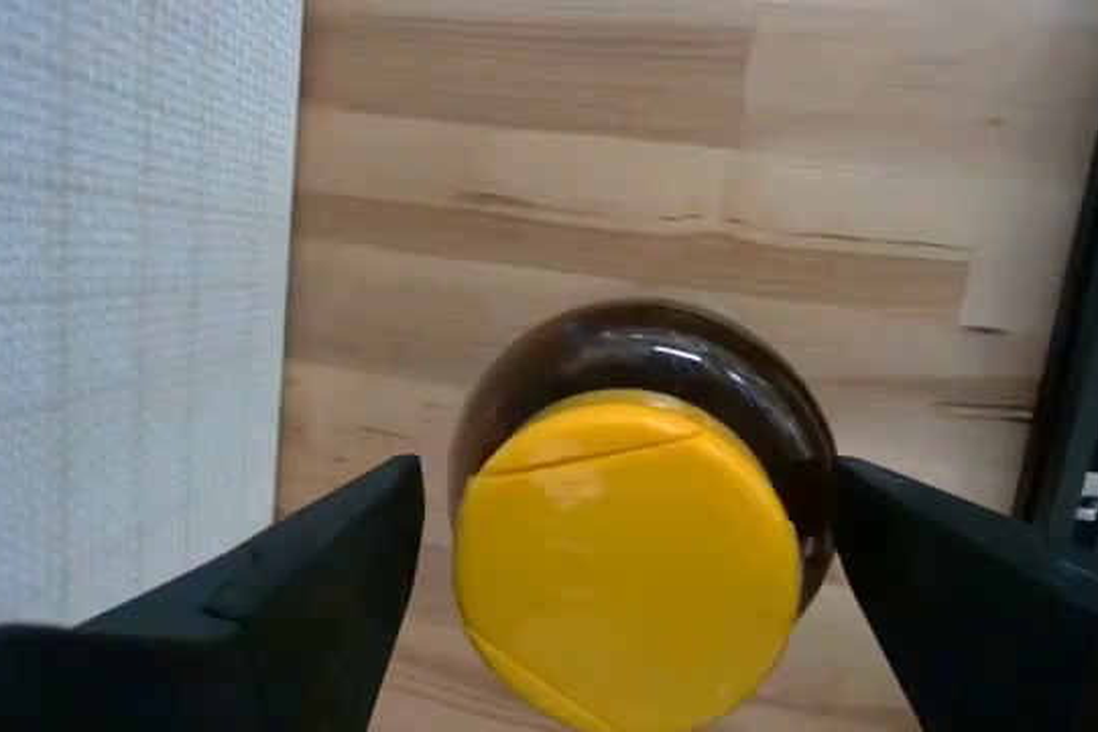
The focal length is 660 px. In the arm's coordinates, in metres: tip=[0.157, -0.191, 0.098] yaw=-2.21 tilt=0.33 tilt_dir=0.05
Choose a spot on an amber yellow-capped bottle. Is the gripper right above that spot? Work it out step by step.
Amber yellow-capped bottle: at (627, 517)
Spot straight below the gripper: (633, 478)
Error right in the picture ~ 0.003 m
Error up in the picture ~ 0.003 m
Picture right, in the arm's axes = (cos(yaw), sin(yaw)) = (cos(-2.21), sin(-2.21)) = (-0.597, -0.803)
Picture up, in the arm's axes = (-sin(yaw), cos(yaw)) = (0.803, -0.597)
Move = error right * picture right + error up * picture up = 0.003 * (-0.597, -0.803) + 0.003 * (0.803, -0.597) = (0.001, -0.004) m
New position = tip + move = (0.157, -0.191) + (0.001, -0.004) = (0.158, -0.195) m
Length of the move = sqrt(0.001**2 + (-0.004)**2) = 0.004 m
Lined up (within 0.02 m)? 0.004 < 0.02, so yes
